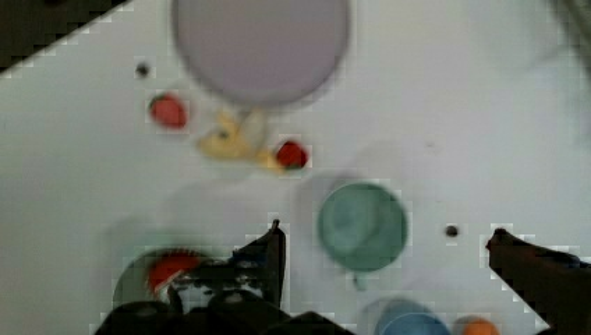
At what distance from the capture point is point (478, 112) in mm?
602

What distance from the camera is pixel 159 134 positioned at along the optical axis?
0.605m

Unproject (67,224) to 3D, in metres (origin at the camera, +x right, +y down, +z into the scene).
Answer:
(-0.331, 0.086, 0.609)

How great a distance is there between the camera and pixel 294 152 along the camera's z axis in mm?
602

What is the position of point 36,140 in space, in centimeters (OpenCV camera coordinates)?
(-37.1, -3.2, 60.5)

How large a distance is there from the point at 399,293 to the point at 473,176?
19.4 centimetres

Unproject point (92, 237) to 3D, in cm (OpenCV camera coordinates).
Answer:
(-29.6, 10.6, 61.2)

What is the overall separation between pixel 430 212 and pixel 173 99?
0.390 m

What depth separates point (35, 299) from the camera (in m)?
0.614

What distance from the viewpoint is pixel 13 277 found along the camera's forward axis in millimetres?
612

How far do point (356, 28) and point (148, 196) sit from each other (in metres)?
0.374

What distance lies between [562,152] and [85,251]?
685mm

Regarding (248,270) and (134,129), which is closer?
(248,270)

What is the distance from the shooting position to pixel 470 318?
604 mm

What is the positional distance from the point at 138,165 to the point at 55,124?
0.421 feet

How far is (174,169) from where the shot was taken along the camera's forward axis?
23.81 inches

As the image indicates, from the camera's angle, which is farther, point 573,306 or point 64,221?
point 64,221

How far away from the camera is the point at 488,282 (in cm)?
60.4

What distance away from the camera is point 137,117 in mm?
604

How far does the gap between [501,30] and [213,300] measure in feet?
2.023
